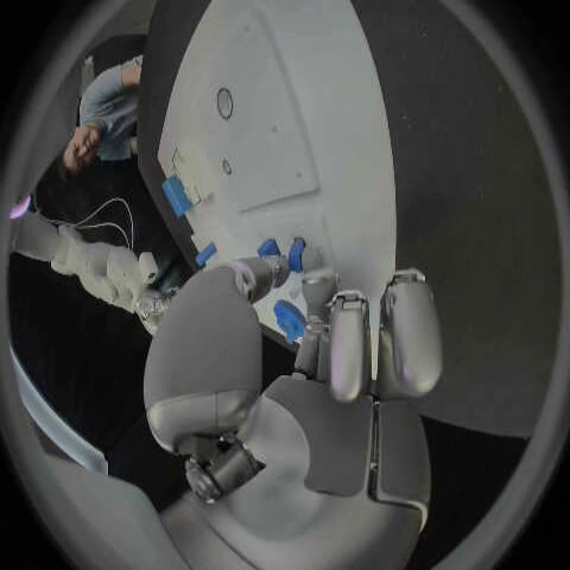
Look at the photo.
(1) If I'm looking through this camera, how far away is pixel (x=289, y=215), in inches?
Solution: 5.4 in
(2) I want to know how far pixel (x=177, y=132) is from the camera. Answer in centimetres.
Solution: 15.7 cm
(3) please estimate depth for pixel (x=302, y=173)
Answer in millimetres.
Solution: 100 mm
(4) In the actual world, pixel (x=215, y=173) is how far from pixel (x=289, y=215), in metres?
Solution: 0.101 m
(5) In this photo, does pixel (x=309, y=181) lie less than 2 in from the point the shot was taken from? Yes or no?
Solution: no
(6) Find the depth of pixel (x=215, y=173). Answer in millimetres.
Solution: 158 mm
